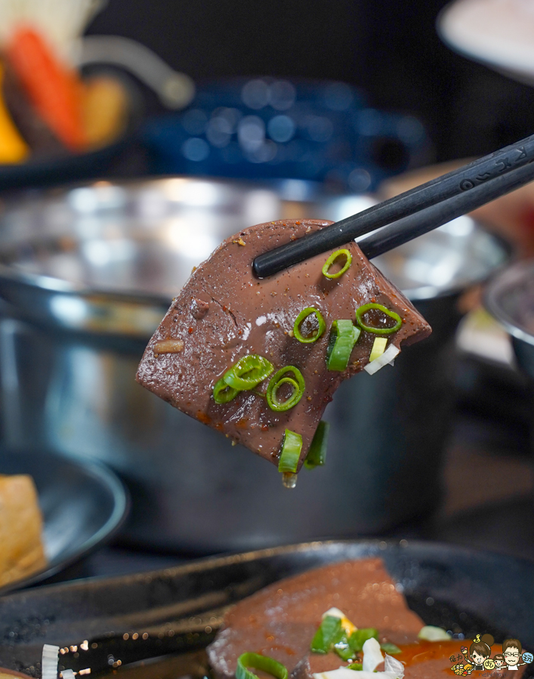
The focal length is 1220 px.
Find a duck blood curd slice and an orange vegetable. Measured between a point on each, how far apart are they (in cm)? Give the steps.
Duck blood curd slice: pixel (266, 332), depth ~ 26.1 cm
Orange vegetable: pixel (47, 85), depth ~ 60.8 cm
Gap across the image ~ 16.5 cm
Depth gap = 60.8 - 26.1 = 34.7 cm
Straight-line distance = sqrt(gap across the image**2 + depth gap**2) = sqrt(16.5**2 + 34.7**2) = 38.4 cm
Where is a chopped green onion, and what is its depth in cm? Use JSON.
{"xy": [341, 344], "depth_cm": 25.7}
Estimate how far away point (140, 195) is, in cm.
44.6
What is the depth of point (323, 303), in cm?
26.1
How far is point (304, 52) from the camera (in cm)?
83.2
